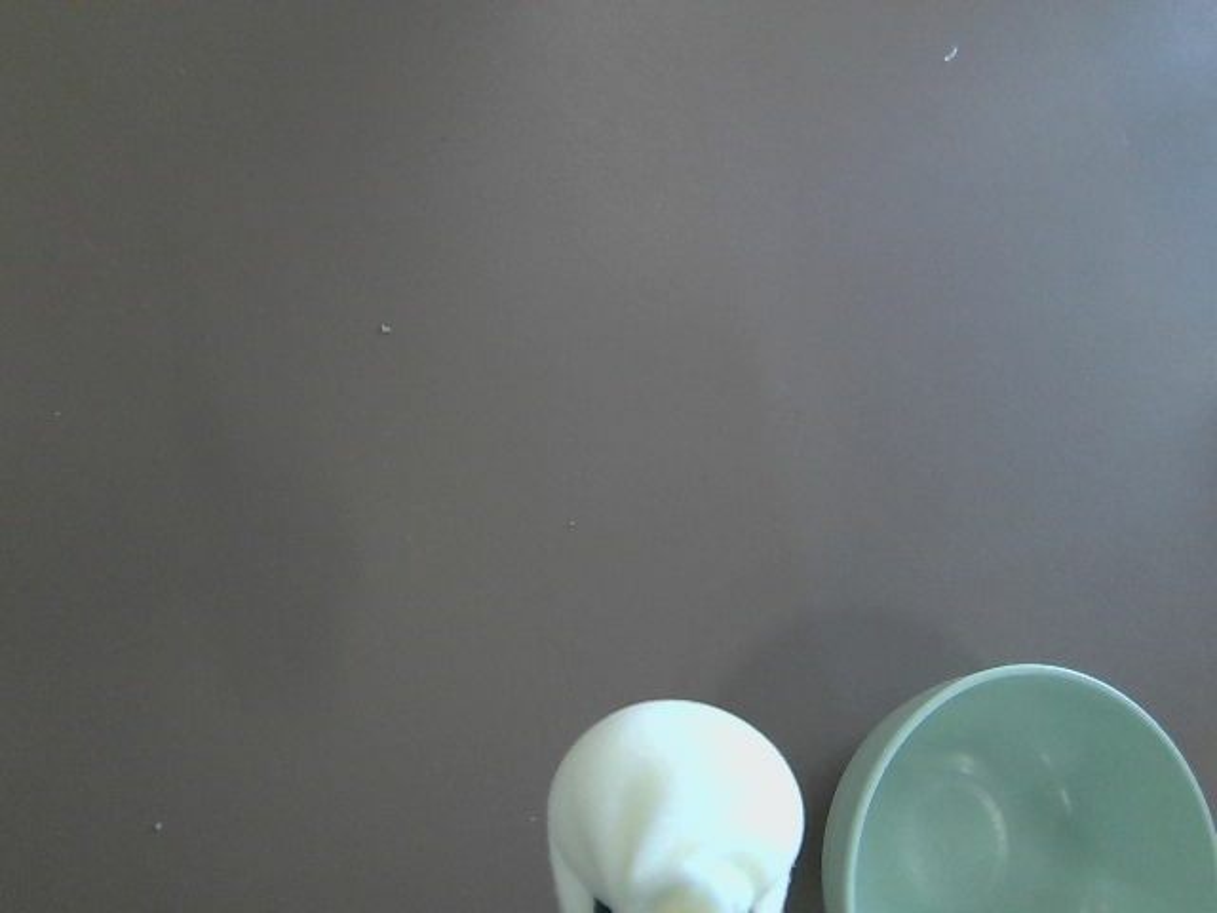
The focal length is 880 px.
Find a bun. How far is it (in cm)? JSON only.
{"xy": [677, 799], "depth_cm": 11.9}
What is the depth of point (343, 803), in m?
0.280
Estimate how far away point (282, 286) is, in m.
0.306
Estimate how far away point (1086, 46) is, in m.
0.411
